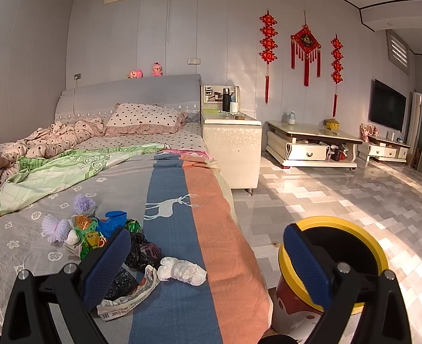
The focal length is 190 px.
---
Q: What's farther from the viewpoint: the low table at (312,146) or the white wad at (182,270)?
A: The low table.
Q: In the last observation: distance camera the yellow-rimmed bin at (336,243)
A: 0.40 metres.
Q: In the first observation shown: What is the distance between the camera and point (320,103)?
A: 2.48 metres.
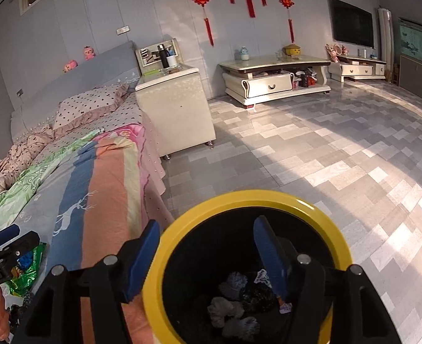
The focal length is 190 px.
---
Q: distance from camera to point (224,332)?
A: 0.30 metres.
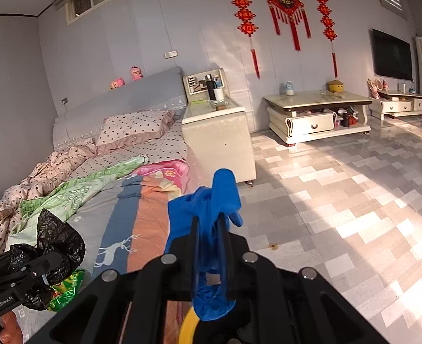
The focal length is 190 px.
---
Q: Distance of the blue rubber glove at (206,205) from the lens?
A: 0.13 metres.
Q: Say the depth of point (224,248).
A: 0.08 metres.
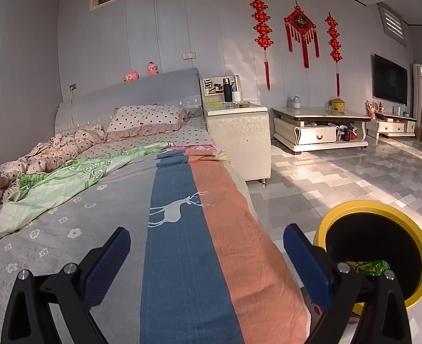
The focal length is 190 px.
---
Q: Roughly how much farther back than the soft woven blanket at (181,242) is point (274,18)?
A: 1.54 metres.
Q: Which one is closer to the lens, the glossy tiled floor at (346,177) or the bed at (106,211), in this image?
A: The bed.
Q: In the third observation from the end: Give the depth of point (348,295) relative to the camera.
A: 0.05 metres.
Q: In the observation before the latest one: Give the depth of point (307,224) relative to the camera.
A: 1.01 metres.
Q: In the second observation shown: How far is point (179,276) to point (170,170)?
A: 1.12 metres.
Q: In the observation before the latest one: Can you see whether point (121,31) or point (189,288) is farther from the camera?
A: Point (121,31).
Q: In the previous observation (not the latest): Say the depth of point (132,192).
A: 0.74 metres.
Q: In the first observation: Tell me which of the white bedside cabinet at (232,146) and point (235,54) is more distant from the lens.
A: Point (235,54).
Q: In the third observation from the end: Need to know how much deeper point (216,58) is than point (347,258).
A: 1.95 metres.
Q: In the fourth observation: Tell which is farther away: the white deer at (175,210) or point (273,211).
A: Point (273,211).
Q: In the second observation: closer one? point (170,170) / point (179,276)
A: Point (179,276).
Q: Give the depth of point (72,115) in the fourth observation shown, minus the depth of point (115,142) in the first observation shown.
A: 0.46 metres.
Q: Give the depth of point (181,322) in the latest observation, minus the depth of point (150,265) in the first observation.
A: -0.10 metres.
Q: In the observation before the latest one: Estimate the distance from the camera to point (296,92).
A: 2.18 metres.
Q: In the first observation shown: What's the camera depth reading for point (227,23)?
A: 1.98 metres.
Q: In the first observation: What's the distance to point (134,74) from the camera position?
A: 2.11 metres.
